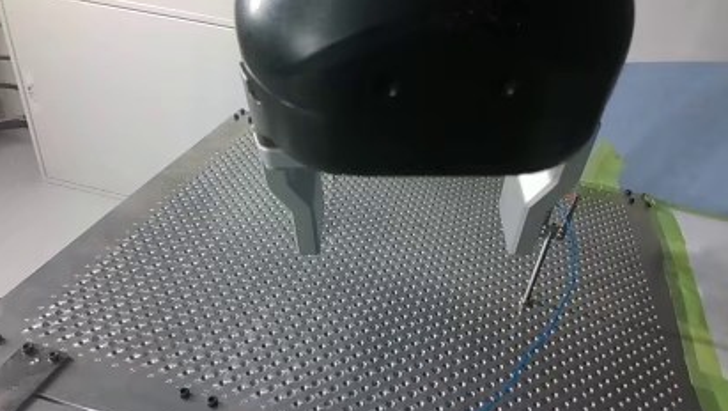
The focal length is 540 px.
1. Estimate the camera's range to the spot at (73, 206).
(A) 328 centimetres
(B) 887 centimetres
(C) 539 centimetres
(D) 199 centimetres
(D)
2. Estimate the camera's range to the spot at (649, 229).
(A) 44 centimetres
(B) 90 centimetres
(B)
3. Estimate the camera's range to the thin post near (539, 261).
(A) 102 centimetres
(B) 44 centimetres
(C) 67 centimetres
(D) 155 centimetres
(C)
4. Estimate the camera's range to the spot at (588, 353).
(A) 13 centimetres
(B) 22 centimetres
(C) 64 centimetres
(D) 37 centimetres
(C)
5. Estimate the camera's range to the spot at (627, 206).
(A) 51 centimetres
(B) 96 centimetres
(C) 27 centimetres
(B)
